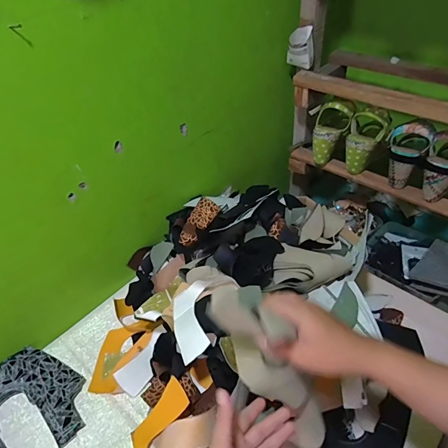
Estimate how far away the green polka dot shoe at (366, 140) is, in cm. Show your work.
Opposite edges: (380, 116), (347, 171)
True size across the line of sight ≈ 14.5 cm
Size in pixels = sqrt((380 - 347)^2 + (171 - 116)^2) = 64 px
Focal length ≈ 360 px
Depth = focal length * true size / size in pixels = 360 * 14.5 / 64 = 81.6 cm
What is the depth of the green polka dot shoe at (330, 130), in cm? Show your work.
Opposite edges: (340, 100), (317, 166)
True size across the line of sight ≈ 16.3 cm
Size in pixels = sqrt((340 - 317)^2 + (166 - 100)^2) = 70 px
Depth = focal length * true size / size in pixels = 360 * 16.3 / 70 = 83.8 cm
